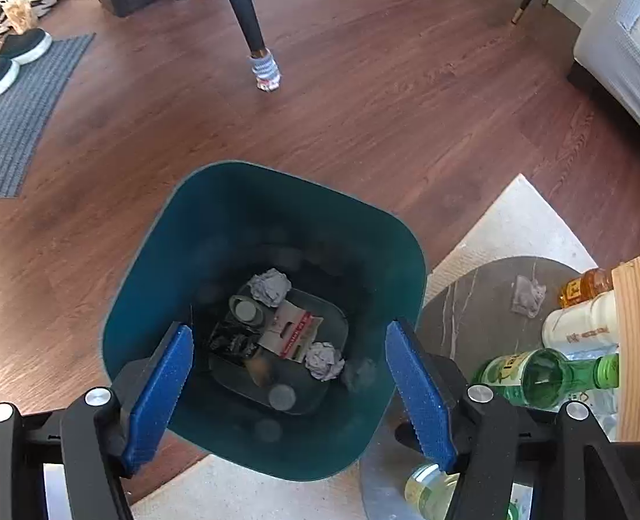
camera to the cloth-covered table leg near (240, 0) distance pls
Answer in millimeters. Close to 471 mm.
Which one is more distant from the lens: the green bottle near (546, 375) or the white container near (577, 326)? Farther: the white container
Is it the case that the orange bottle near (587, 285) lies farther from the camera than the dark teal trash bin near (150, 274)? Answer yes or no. Yes.
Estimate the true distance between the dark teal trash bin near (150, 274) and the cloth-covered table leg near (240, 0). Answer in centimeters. Straight line: 48.3 cm.
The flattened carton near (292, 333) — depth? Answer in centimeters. 50.1 cm from the camera.
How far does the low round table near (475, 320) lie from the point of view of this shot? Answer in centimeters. About 42.2 cm from the camera.
